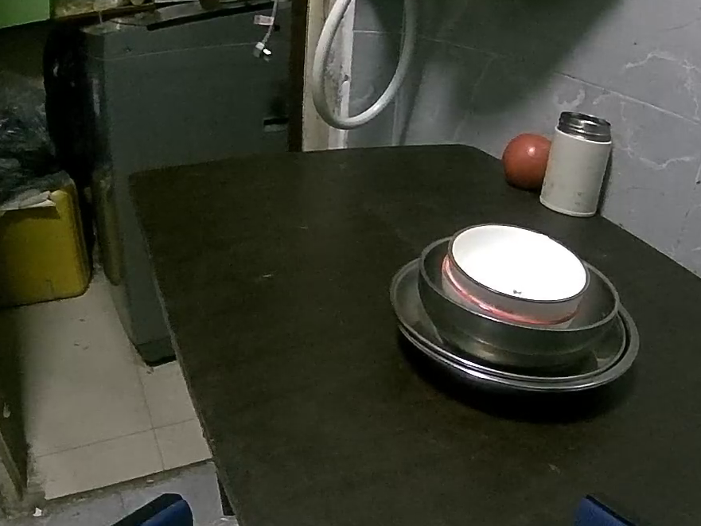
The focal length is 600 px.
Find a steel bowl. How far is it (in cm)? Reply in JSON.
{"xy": [512, 344], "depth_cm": 32.6}
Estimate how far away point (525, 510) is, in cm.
28.7
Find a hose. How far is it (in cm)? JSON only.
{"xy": [383, 100], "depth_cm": 91.4}
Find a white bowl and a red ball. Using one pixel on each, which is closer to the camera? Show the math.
White bowl: at (516, 273), depth ≈ 34.5 cm
Red ball: at (525, 158), depth ≈ 66.1 cm
Comparison: 34.5 < 66.1
Closer to the camera: white bowl
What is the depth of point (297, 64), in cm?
98.9
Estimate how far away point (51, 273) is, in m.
1.648
